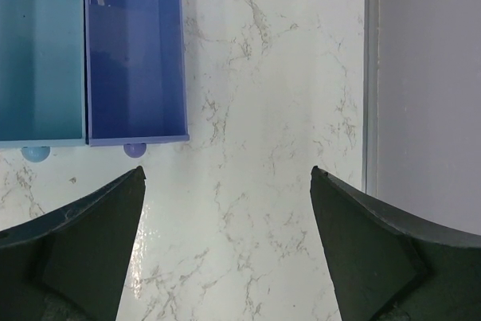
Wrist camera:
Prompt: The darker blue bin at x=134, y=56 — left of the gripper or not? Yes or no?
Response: yes

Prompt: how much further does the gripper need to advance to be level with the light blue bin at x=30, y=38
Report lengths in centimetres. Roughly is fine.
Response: 16 cm.

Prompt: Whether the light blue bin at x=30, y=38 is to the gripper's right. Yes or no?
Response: no

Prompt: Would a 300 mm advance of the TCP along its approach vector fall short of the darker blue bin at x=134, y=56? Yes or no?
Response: no

